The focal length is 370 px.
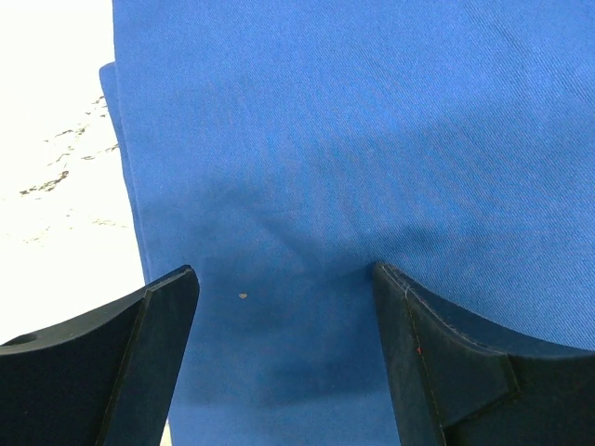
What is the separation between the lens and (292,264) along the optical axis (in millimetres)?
157

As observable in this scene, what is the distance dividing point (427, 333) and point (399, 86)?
3.93 inches

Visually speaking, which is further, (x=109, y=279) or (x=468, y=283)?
(x=109, y=279)

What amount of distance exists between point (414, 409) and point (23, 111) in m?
0.212

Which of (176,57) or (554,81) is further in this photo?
(176,57)

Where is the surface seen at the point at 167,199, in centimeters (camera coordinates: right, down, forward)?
(-6.1, -1.3, 16.6)

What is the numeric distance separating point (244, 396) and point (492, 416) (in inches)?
5.09

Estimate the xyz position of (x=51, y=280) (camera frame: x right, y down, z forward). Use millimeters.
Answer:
(-126, 26, 183)

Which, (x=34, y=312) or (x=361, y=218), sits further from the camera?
(x=34, y=312)

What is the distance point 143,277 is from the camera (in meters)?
0.173

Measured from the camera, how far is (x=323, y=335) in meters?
0.156

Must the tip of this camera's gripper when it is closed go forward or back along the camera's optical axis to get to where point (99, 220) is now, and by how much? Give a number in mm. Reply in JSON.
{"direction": "forward", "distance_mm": 26}

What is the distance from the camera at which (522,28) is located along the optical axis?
0.133m

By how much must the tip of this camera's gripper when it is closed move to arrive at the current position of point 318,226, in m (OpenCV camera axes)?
(0.015, -0.019, 0.006)

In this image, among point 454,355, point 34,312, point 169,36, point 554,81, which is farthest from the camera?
point 34,312

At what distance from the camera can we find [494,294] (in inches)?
5.58

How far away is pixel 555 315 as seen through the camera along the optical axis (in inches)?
5.36

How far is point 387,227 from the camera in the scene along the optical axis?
14.9cm

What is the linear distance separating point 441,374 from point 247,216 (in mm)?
104

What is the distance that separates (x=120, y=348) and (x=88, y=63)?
14.5cm

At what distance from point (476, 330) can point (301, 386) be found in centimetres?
10.1

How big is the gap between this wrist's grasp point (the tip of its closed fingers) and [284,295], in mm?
14

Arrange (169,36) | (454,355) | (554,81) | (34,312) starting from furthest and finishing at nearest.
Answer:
(34,312) → (169,36) → (554,81) → (454,355)

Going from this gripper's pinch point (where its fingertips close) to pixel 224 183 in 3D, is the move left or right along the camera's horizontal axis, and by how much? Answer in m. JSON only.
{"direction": "left", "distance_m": 0.027}

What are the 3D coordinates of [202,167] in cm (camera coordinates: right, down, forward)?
(-4.4, -2.7, 16.2)

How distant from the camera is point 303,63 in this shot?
5.93 inches

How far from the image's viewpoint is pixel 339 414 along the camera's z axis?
15.9 centimetres
